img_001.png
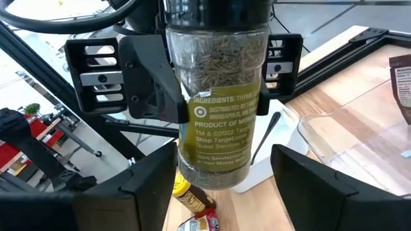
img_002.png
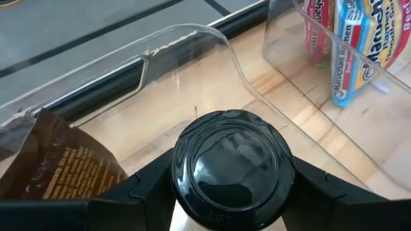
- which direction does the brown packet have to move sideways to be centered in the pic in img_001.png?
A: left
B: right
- A
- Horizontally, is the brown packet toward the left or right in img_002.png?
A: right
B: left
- B
